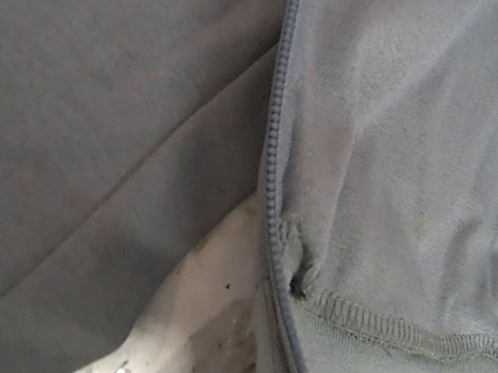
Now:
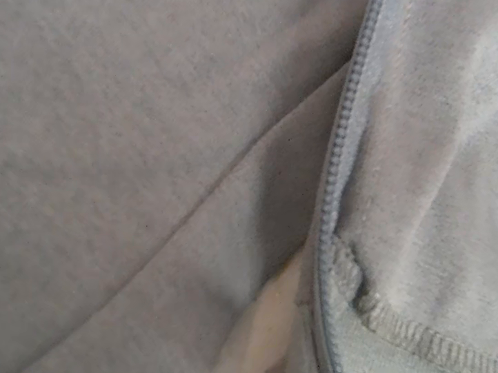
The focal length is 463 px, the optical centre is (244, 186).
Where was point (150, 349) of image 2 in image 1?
[78, 314]
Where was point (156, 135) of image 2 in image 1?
[81, 123]
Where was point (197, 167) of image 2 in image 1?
[119, 152]
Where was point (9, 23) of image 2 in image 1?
out of view
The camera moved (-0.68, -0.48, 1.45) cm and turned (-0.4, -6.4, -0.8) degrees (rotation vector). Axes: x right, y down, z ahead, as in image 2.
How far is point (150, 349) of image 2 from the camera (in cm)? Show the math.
Same point in image 1: (78, 314)
Lens distortion: small, but non-square pixels can throw off triangulation
Estimated depth: about 9.2 cm
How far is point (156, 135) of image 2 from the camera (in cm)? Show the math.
Same point in image 1: (81, 123)
Lens distortion: small
Without the rotation = (81, 123) rotated by (0.4, 6.4, 0.8) degrees = (138, 120)
Parallax in x = 138 - 156 = -18 px
Pixels from centre = 138 - 244 = -106 px
Depth = (focal length * move right - pixels from centre * move ahead) / parallax = (463 * (-0.68) - (-106) * 1.45) / (-18) = (-314.84 - (-153.7)) / (-18) = -161.14 / (-18) = 9.0 cm
